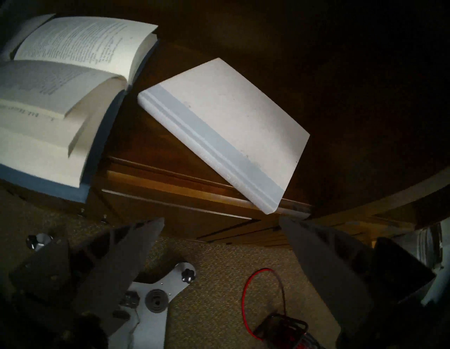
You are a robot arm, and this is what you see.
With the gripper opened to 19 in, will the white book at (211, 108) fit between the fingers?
yes
